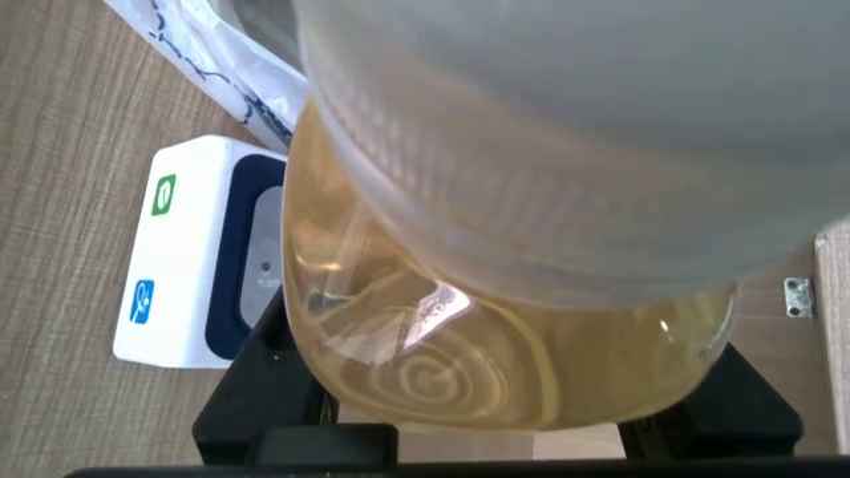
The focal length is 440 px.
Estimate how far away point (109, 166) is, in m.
0.198
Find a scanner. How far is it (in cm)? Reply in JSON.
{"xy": [199, 272], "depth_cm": 17.2}
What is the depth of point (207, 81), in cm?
21.4
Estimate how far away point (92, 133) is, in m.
0.194
